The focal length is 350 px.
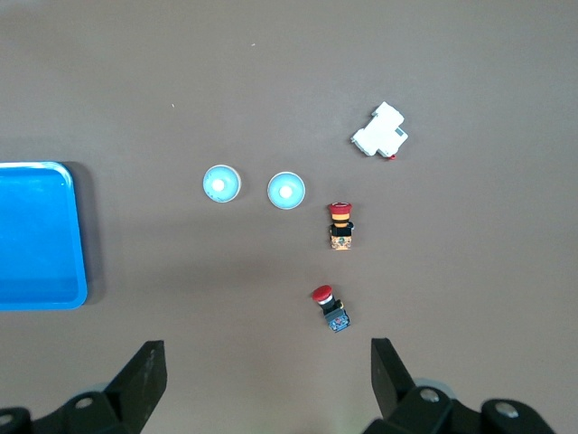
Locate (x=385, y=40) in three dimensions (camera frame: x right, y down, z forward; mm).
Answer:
(152, -288, 561)

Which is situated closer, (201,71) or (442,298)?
(201,71)

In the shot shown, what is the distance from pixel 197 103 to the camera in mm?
587

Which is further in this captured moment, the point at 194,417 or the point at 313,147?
the point at 194,417

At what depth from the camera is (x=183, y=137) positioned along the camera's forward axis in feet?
1.96

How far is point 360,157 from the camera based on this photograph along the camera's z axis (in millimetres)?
592

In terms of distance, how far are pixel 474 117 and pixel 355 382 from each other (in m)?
0.52

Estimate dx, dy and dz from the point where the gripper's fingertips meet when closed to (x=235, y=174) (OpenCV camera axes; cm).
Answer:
(-8.2, -13.2, 41.6)

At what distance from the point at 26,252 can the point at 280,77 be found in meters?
0.56

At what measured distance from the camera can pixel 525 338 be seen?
24.84 inches

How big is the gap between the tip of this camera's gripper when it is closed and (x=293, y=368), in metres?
0.54

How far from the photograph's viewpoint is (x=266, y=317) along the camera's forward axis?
2.108 feet

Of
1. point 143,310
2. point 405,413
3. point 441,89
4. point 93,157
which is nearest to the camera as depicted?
point 405,413

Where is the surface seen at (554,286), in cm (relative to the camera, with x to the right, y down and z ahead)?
(46.6, 12.0, 61.4)

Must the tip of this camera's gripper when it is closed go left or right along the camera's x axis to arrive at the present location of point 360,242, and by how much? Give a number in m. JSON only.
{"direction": "right", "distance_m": 0.133}

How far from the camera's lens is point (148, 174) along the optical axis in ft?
2.00

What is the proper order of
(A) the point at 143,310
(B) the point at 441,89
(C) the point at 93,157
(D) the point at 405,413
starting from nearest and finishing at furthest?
(D) the point at 405,413
(B) the point at 441,89
(C) the point at 93,157
(A) the point at 143,310

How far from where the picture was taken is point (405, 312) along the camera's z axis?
0.63m

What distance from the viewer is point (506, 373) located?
2.112ft

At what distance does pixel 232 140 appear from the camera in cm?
59.5

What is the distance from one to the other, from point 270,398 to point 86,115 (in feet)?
2.02

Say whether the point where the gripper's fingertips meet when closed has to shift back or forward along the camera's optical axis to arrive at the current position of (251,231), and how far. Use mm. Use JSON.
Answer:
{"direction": "forward", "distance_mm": 454}

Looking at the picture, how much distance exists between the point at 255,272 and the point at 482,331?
42.8 cm

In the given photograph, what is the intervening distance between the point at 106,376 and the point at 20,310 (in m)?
0.20

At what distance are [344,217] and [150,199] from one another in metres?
0.34

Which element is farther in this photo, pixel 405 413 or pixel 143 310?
pixel 143 310

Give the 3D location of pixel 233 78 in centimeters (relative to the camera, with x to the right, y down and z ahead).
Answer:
(-9.6, -23.3, 57.9)
